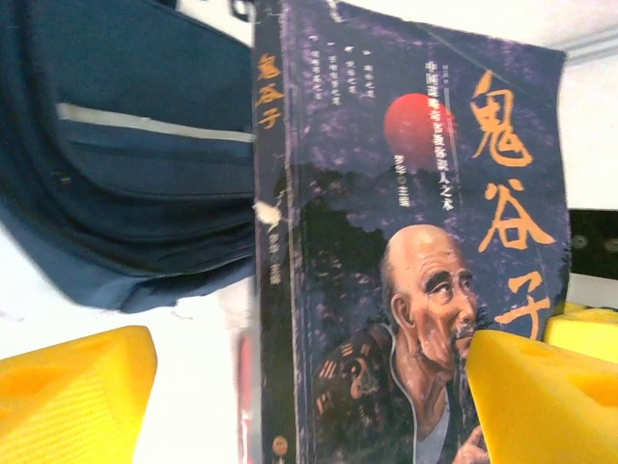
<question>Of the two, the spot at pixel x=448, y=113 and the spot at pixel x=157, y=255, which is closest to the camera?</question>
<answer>spot at pixel x=448, y=113</answer>
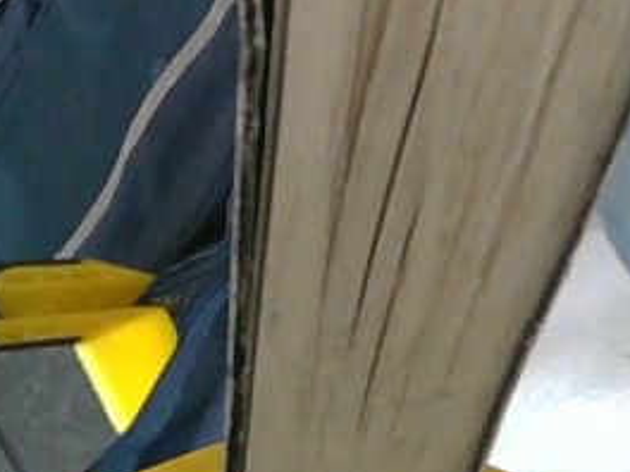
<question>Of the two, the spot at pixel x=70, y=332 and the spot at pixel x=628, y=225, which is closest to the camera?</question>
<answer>spot at pixel x=628, y=225</answer>
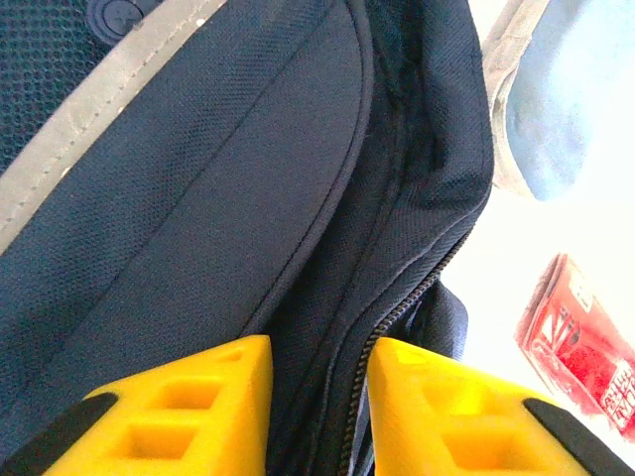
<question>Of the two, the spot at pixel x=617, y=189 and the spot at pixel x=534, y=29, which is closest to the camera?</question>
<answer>spot at pixel x=534, y=29</answer>
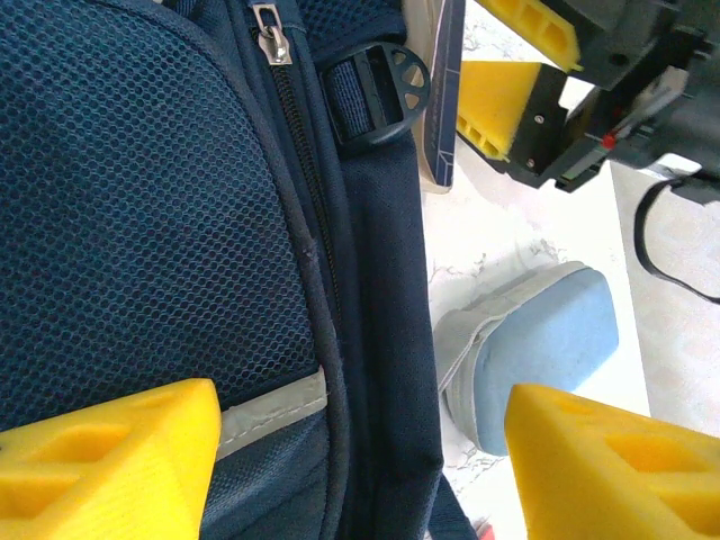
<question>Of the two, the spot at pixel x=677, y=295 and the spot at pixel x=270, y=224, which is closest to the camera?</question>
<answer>spot at pixel x=270, y=224</answer>
